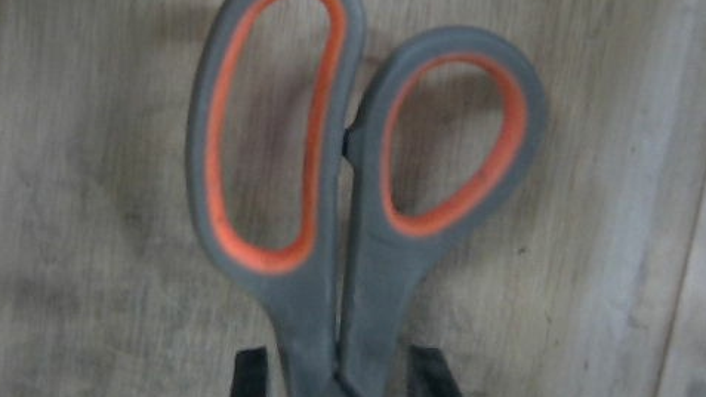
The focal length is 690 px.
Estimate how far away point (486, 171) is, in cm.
17.0
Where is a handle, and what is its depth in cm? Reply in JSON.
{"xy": [292, 276], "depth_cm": 16.0}
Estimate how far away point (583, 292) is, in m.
0.168
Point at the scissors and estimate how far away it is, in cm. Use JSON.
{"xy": [335, 375], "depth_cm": 16.5}
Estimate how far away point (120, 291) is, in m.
0.184
